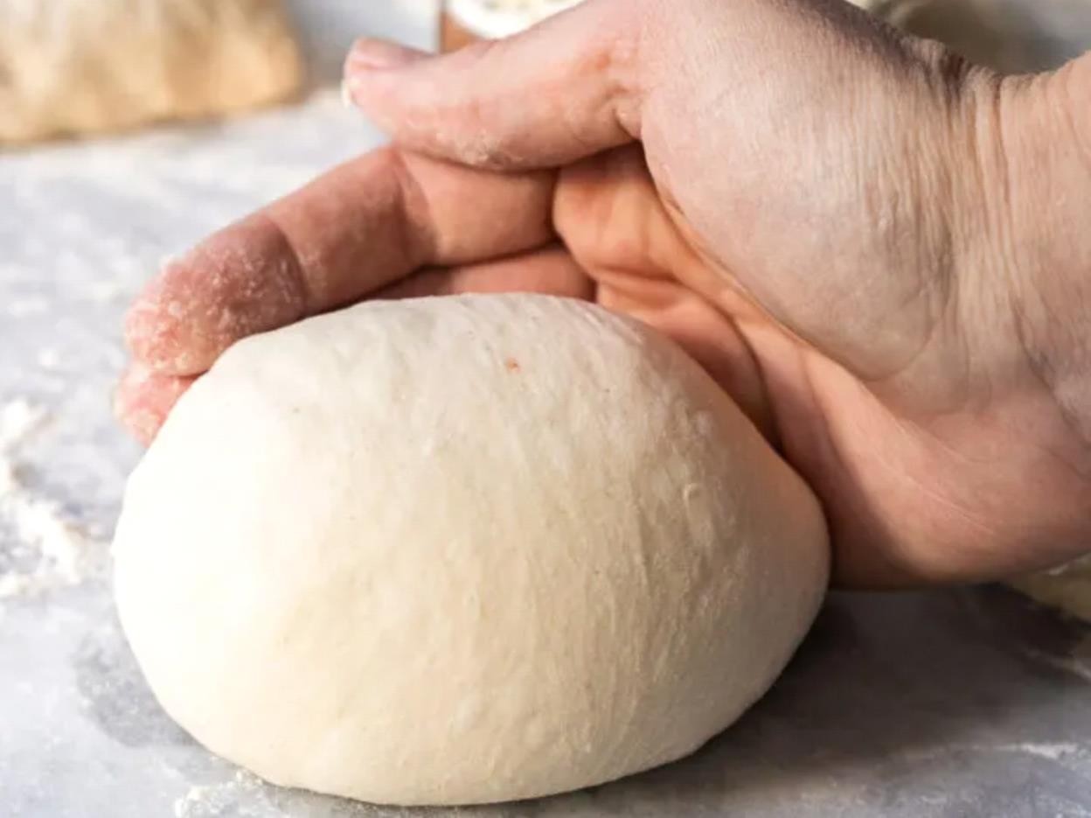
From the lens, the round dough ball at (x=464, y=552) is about 35.2 cm away.
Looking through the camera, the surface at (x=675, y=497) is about 36.6 cm away.
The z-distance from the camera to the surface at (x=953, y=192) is 37.1 cm.
